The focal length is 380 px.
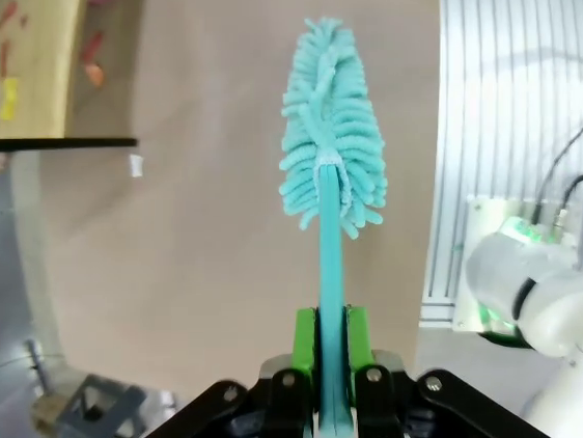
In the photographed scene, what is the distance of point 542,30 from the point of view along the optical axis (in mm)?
502

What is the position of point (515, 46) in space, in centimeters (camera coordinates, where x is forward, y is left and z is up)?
(51.6, -37.7, 29.7)

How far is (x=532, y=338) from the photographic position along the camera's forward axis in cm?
37.4

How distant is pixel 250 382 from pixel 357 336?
17.99 inches

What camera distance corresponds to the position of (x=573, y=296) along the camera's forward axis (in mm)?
318

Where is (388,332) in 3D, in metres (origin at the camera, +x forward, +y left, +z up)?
(0.489, -0.132, -0.156)

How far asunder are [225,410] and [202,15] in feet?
1.597

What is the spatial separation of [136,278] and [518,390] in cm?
147.3

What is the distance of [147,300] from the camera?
0.527m

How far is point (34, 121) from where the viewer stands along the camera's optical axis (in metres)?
0.331

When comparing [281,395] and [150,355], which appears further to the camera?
[150,355]

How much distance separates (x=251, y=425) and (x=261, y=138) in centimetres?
39.5

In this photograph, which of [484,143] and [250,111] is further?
[484,143]

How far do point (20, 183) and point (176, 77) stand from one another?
1.575 meters

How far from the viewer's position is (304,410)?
100 mm

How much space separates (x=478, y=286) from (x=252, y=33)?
1.666 feet

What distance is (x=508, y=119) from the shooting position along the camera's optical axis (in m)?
0.540

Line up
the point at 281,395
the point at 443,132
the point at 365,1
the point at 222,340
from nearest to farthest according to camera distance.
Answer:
the point at 281,395 → the point at 365,1 → the point at 222,340 → the point at 443,132

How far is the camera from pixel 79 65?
484mm

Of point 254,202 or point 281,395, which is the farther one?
point 254,202

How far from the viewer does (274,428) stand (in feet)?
0.305

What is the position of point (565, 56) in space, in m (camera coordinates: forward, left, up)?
(0.501, -0.486, 0.294)

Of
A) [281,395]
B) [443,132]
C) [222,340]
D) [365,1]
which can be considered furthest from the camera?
[443,132]
